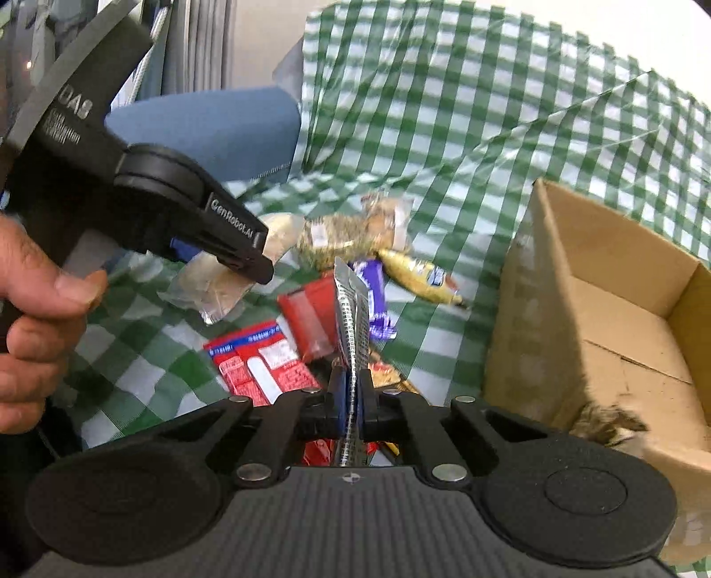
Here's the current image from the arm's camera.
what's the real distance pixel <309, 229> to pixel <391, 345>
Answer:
The real-world distance between pixel <309, 229> and pixel <391, 345> is approximately 16.5 centimetres.
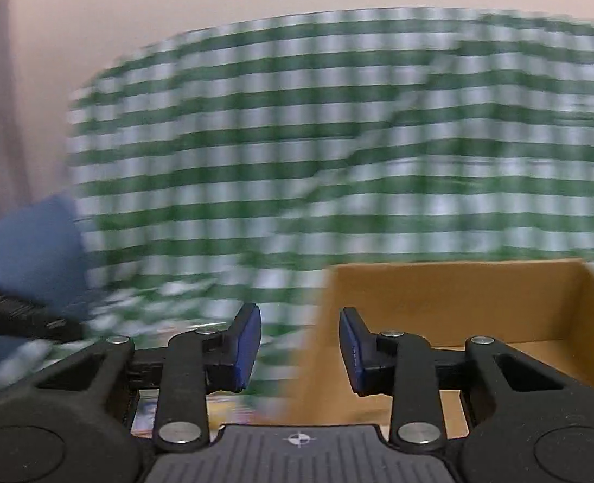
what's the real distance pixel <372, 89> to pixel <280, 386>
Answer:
The real-world distance between pixel <372, 89> and pixel <280, 386> is approximately 45.2 centimetres.
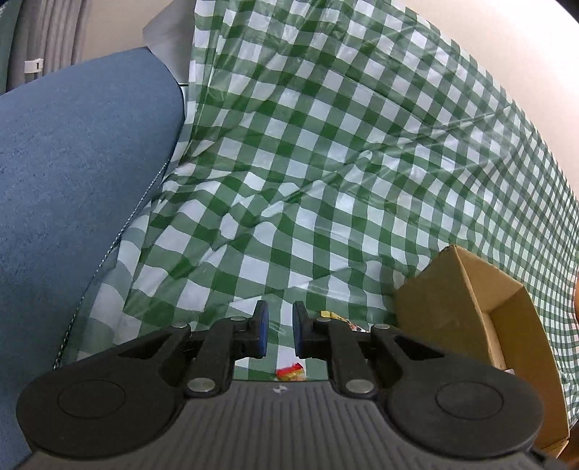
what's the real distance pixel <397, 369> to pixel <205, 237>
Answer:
The real-world distance between pixel <397, 369> and pixel <205, 237> is approximately 27.1 centimetres.
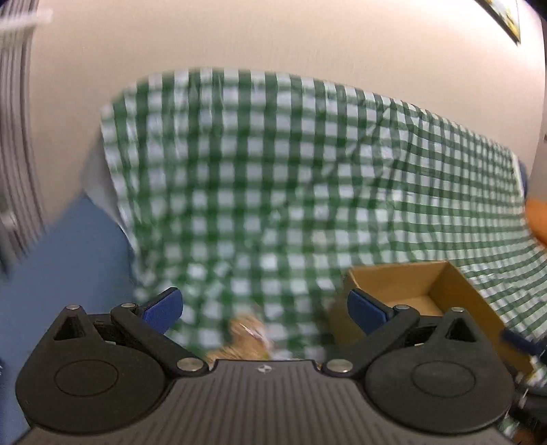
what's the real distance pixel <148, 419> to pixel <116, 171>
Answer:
The real-world distance between pixel <148, 419> and pixel <116, 171> is approximately 48.0 centimetres.
